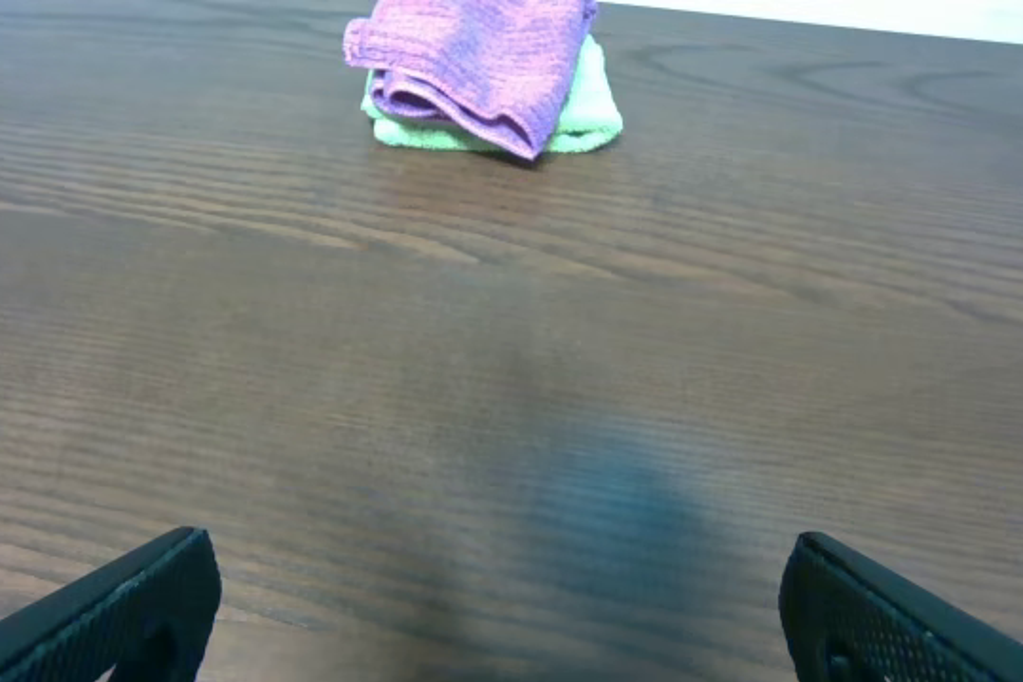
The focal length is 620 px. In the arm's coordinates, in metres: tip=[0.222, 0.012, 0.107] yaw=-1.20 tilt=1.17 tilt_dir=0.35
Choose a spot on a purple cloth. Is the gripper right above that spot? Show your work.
Purple cloth: at (471, 59)
Spot straight below the gripper: below the image
Error right in the image ≈ -0.009 m
Error up in the image ≈ 0.314 m
Image right, in the arm's axes = (cos(yaw), sin(yaw)) = (cos(-1.20), sin(-1.20)) = (0.362, -0.932)
Image up, in the arm's axes = (-sin(yaw), cos(yaw)) = (0.932, 0.362)
Move = error right * image right + error up * image up = -0.009 * (0.362, -0.932) + 0.314 * (0.932, 0.362) = (0.289, 0.122) m
Goal = tip + move = (0.222, 0.012) + (0.289, 0.122) = (0.511, 0.134) m
Distance to move = sqrt(0.289^2 + 0.122^2) = 0.314 m
Lined up (within 0.02 m)? 0.314 >= 0.02, so no
